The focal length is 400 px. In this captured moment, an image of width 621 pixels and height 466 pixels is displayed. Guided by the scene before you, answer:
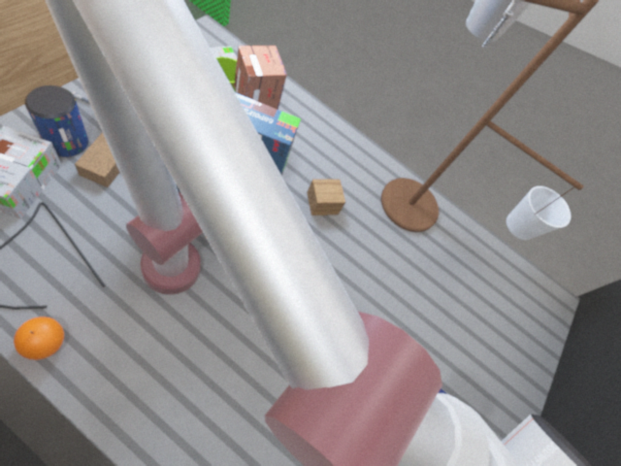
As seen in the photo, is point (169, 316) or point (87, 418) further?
point (169, 316)

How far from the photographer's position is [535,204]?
0.803m

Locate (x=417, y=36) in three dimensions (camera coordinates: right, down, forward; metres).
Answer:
(0.690, -1.265, 2.582)

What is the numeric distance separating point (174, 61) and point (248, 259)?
0.110 metres

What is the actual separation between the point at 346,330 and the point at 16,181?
0.655 metres

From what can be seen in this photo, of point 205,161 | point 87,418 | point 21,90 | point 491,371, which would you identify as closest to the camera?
point 205,161

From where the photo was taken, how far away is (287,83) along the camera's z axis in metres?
0.988

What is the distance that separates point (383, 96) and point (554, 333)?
5.539ft

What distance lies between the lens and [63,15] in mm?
312

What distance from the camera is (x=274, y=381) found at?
0.657 meters

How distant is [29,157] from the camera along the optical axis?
2.161 feet

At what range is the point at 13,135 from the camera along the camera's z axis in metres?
0.669

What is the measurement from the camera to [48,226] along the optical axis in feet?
2.230

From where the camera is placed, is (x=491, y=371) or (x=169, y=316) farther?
(x=491, y=371)

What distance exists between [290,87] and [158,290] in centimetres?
58.9

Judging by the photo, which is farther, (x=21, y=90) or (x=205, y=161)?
(x=21, y=90)

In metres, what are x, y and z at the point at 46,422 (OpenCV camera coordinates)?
(-0.770, 0.553, 1.169)

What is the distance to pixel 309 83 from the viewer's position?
2.121 meters

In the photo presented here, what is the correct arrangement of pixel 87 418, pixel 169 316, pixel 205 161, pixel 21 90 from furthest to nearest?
pixel 21 90, pixel 169 316, pixel 87 418, pixel 205 161

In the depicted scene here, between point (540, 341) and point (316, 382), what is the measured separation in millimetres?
787

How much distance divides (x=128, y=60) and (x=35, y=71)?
1.155 metres

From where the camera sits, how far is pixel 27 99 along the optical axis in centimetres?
65.7

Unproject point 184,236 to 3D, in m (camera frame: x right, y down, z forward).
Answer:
(-0.173, 0.005, 0.552)
